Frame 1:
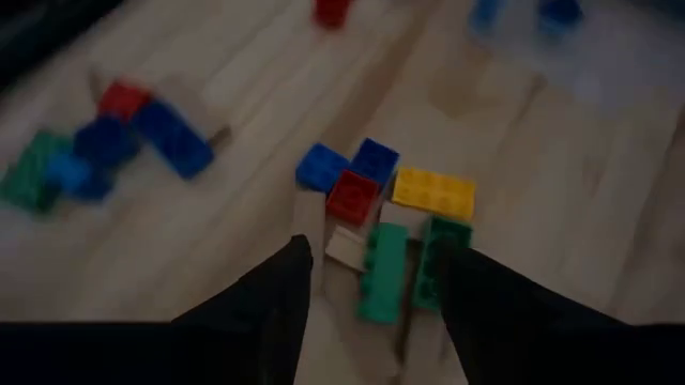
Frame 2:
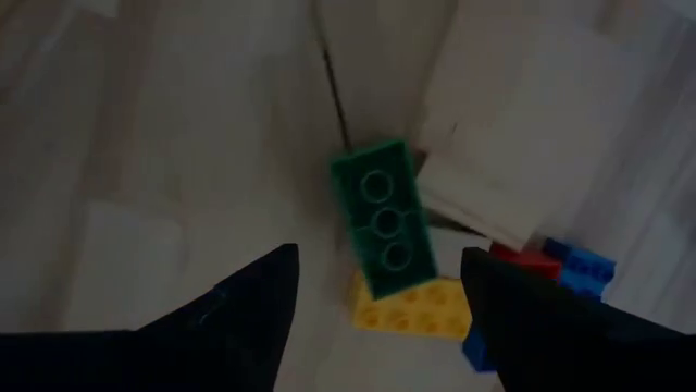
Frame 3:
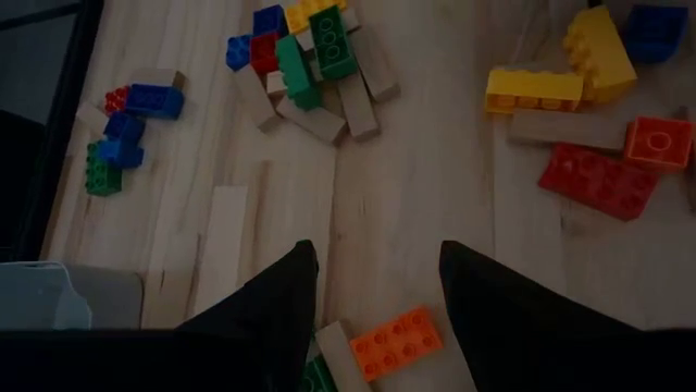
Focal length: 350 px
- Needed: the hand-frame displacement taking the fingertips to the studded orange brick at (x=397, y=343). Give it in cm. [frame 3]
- 2.5 cm to the right, 13.6 cm down, 11.4 cm forward
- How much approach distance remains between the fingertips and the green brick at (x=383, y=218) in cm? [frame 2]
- around 3.9 cm
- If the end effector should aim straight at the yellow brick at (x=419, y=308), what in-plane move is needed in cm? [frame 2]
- 2.4 cm to the right, 6.0 cm down
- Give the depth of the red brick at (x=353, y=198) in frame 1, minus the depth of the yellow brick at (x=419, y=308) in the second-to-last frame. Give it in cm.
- 8.8 cm
